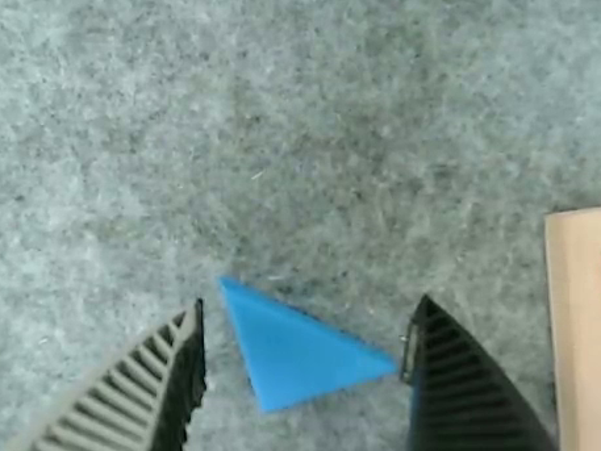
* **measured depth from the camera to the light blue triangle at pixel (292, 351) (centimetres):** 13.7
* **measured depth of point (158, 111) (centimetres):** 13.8
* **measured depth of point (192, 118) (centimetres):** 13.9
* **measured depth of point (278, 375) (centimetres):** 13.7
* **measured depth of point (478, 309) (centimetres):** 15.2
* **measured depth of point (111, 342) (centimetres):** 13.8
